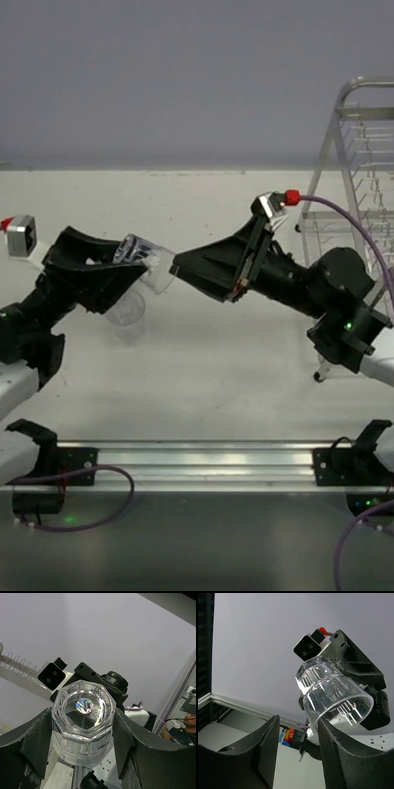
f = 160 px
distance camera the spot at pixel x=77, y=717 approx. 11.8 centimeters
How far off is the spot at pixel x=147, y=690 from whoever took this picture? approx. 83.7 centimeters
Estimate the camera's range to the spot at pixel x=13, y=653. approx. 77.6 centimeters
Please give distance of the spot at pixel x=13, y=653 from the spot at pixel x=89, y=622. approx. 40.8 centimeters
